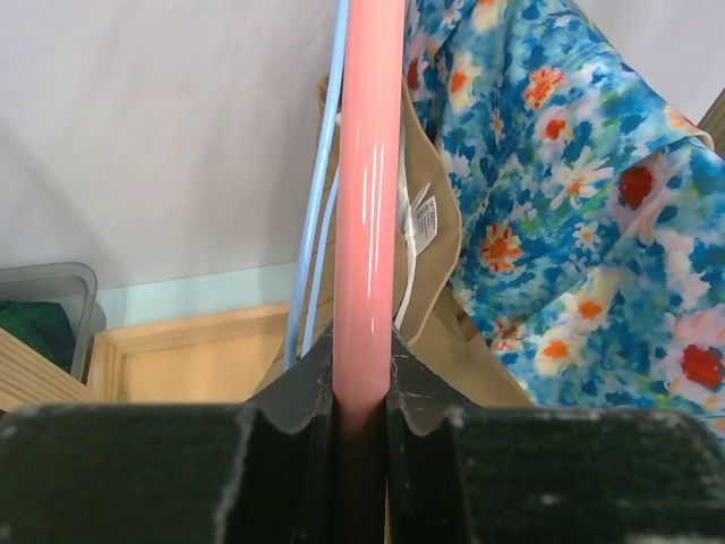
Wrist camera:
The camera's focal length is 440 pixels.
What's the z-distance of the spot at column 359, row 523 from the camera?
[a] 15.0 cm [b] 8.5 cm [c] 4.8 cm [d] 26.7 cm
b
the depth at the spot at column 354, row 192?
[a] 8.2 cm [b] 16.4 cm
a
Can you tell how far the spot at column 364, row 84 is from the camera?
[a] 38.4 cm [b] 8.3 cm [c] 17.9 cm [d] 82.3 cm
b
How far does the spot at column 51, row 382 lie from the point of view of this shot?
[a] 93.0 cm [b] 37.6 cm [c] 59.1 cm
b
